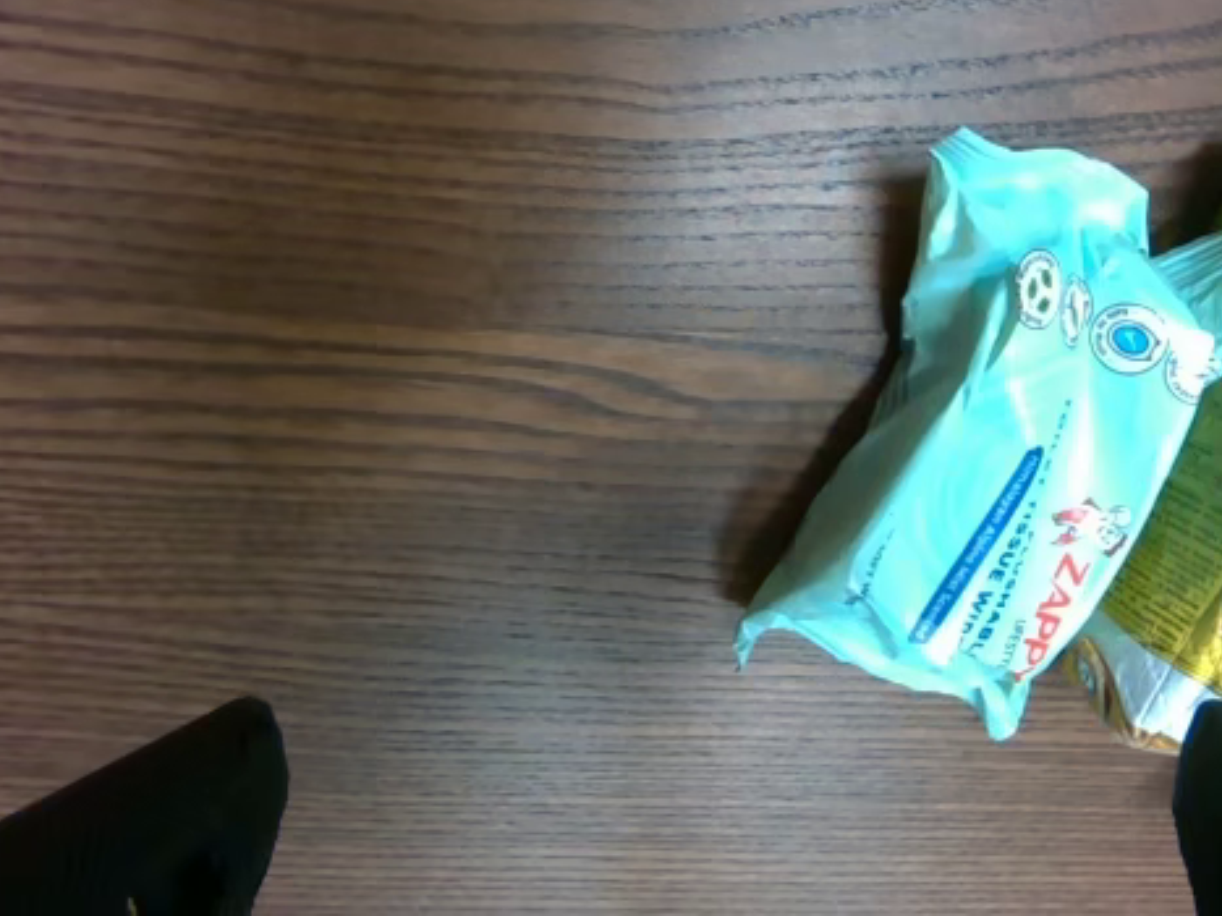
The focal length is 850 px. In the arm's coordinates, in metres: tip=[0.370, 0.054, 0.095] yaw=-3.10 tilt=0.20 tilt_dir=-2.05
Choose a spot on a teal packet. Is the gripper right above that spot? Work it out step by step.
Teal packet: pixel (959, 550)
Spot straight below the gripper: (664, 468)
Error right in the image ~ 0.059 m
Error up in the image ~ -0.009 m
Image right, in the arm's axes = (cos(yaw), sin(yaw)) = (cos(-3.10), sin(-3.10)) = (-0.999, -0.042)
Image up, in the arm's axes = (-sin(yaw), cos(yaw)) = (0.042, -0.999)
Move = error right * image right + error up * image up = 0.059 * (-0.999, -0.042) + (-0.009) * (0.042, -0.999) = (-0.059, 0.007) m
Goal = tip + move = (0.370, 0.054) + (-0.059, 0.007) = (0.311, 0.061) m
Distance to move = sqrt((-0.059)**2 + 0.007**2) = 0.059 m
Lined up (within 0.02 m)? 0.059 >= 0.02, so no
